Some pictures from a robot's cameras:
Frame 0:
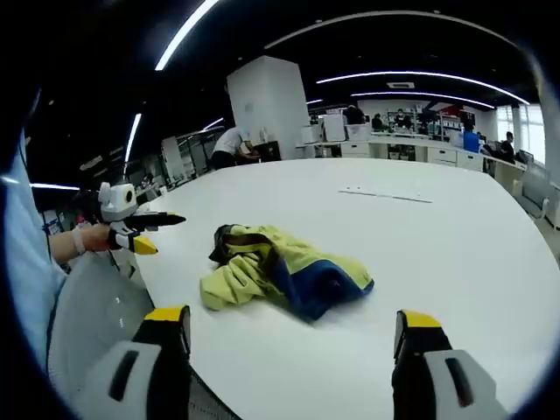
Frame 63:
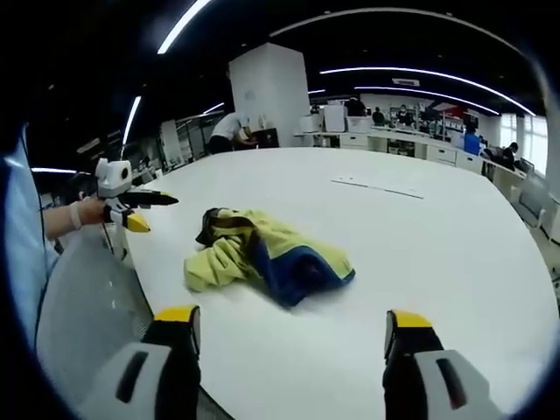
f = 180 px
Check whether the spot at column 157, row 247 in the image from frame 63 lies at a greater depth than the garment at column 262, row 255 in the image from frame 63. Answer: Yes.
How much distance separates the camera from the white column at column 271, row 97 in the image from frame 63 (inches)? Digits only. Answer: 94.4
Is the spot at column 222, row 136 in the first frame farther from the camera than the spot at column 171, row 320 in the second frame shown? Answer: Yes.
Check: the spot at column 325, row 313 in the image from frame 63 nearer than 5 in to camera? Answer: No.
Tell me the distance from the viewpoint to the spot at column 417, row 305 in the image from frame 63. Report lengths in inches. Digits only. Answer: 6.3
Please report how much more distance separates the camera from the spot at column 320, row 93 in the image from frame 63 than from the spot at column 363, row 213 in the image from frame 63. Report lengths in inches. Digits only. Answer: 167.6
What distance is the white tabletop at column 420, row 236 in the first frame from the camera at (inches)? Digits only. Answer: 11.1
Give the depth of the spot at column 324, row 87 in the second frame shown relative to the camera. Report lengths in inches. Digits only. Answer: 176.8
